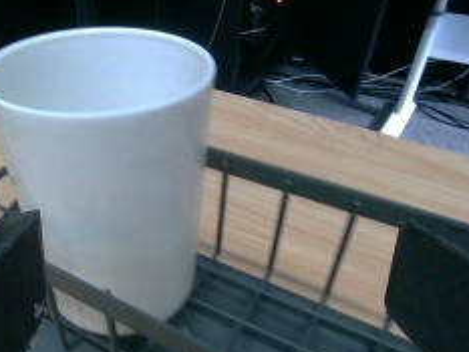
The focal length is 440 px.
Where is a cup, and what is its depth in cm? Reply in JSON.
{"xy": [97, 91], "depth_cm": 17.3}
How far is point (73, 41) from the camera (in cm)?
16.2
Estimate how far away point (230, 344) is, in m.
0.192
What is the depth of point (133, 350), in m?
0.202
